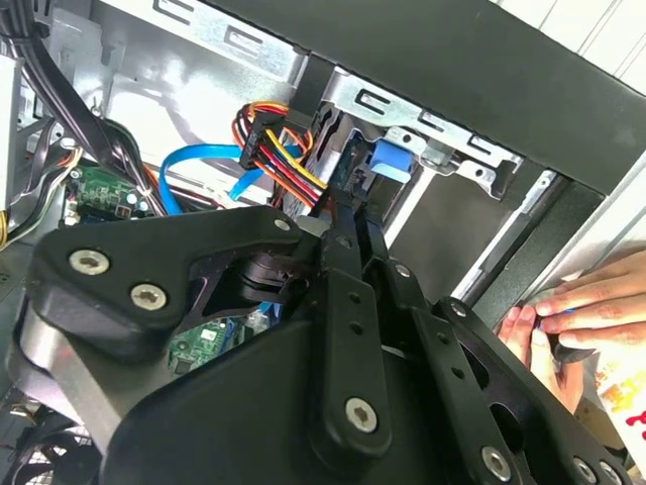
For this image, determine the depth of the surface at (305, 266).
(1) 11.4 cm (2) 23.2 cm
(1)
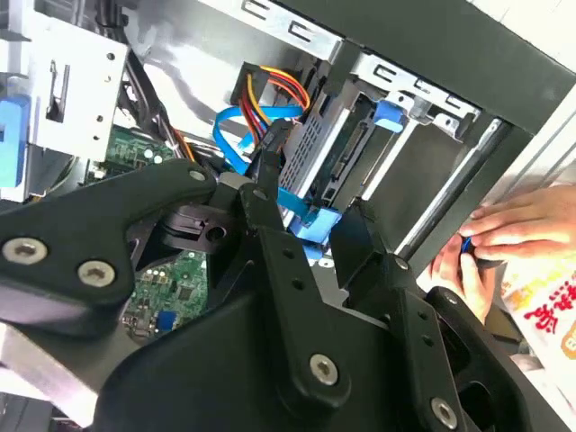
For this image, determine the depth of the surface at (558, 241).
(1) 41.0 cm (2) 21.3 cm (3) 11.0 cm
(1)
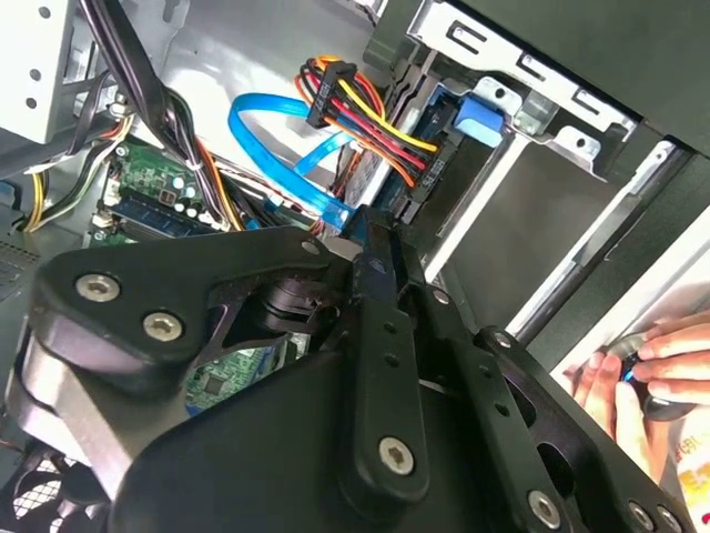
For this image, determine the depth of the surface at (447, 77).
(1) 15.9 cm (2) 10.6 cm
(1)
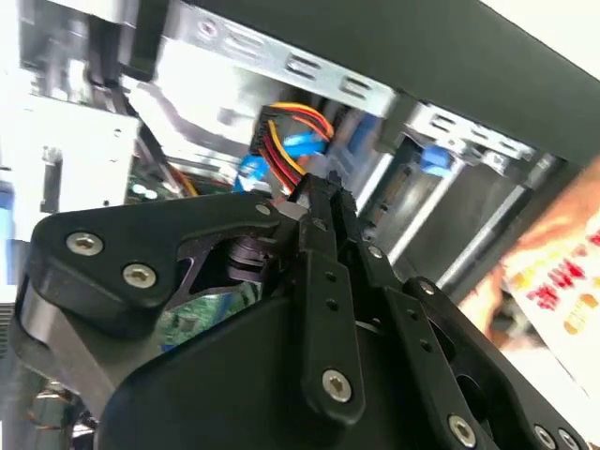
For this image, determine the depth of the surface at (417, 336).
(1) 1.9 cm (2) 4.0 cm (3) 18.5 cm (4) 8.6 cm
(4)
